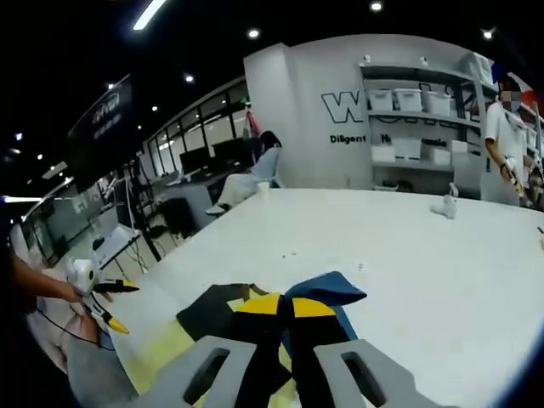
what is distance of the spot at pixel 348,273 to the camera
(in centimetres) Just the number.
43.0
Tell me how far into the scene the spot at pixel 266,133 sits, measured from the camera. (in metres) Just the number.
2.176
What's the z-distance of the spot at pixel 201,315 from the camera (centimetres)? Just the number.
35.9
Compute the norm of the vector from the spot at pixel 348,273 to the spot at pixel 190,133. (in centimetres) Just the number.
510.3
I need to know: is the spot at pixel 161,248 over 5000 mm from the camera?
nope
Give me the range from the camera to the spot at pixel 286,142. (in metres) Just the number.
2.494
